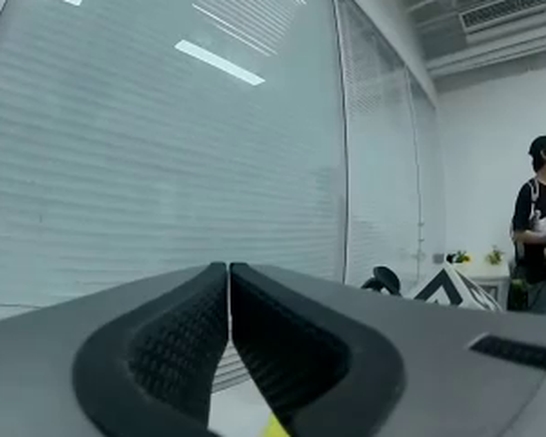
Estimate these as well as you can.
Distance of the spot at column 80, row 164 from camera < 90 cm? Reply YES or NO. YES
